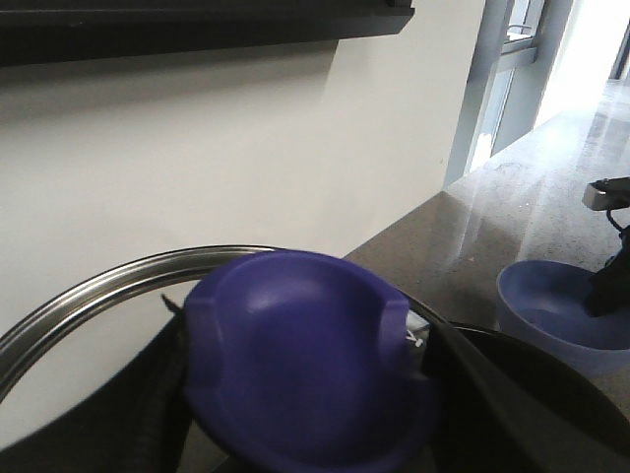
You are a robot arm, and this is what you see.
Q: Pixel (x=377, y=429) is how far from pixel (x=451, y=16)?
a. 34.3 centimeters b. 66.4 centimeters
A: b
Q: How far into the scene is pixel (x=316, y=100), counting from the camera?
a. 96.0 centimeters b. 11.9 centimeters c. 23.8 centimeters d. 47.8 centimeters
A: d
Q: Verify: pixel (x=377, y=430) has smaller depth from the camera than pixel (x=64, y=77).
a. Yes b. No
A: a
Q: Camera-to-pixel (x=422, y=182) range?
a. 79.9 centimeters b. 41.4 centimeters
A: a
